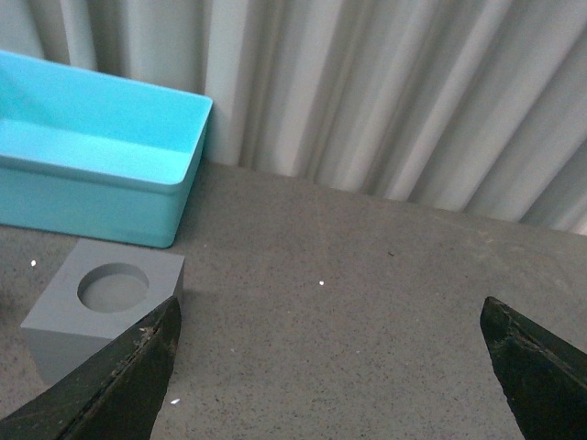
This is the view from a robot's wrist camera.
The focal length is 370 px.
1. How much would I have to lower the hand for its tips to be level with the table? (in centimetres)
24.0
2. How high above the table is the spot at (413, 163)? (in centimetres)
7.2
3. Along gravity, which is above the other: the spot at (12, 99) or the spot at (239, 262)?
spot at (12, 99)
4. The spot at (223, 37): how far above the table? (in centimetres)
19.0
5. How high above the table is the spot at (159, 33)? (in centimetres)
17.2
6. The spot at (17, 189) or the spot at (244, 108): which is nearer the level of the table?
spot at (17, 189)
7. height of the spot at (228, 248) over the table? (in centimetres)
0.0
